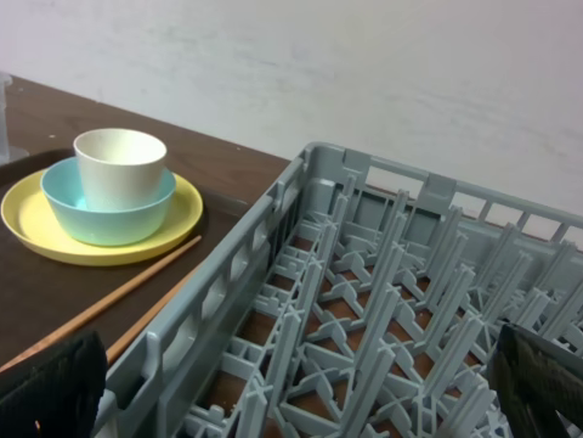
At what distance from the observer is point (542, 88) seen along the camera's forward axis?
487mm

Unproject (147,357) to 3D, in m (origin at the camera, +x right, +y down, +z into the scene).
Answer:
(-0.066, 0.063, 0.180)

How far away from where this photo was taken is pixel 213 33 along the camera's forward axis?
23.10 inches

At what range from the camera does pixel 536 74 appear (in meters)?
0.483

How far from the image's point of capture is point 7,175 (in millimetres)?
426

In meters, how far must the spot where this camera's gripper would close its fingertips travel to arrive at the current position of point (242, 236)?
0.172

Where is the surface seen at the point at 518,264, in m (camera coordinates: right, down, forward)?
(0.211, 0.042, 0.365)

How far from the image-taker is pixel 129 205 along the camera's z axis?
0.350 metres

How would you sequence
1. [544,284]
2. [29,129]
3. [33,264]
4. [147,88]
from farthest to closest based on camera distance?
1. [147,88]
2. [29,129]
3. [544,284]
4. [33,264]

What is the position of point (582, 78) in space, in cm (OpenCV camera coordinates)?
(35.1, -16.9, 47.0)

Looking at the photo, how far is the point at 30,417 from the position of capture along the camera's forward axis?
0.071m

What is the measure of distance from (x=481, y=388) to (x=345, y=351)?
116 mm

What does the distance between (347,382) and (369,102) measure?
40.1 cm

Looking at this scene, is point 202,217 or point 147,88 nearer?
point 202,217

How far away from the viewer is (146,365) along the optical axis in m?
0.181

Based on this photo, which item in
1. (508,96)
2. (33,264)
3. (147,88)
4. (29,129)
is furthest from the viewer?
(147,88)

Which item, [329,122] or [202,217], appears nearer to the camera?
[202,217]

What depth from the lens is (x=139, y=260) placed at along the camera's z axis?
0.357 m

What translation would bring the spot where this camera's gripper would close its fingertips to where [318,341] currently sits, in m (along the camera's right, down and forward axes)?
(0.022, 0.062, 0.217)

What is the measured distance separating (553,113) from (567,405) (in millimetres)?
534

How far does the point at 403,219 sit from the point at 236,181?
25.2 cm

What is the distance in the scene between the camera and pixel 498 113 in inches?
20.23

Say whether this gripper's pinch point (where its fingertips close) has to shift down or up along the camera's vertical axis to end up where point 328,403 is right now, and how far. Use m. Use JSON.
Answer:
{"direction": "down", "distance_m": 0.089}

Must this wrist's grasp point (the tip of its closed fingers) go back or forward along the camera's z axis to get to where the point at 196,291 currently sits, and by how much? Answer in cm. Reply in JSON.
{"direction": "forward", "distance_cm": 11.5}

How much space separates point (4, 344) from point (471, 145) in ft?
1.815

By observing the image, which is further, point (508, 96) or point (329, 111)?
point (329, 111)

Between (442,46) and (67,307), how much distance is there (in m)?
0.508
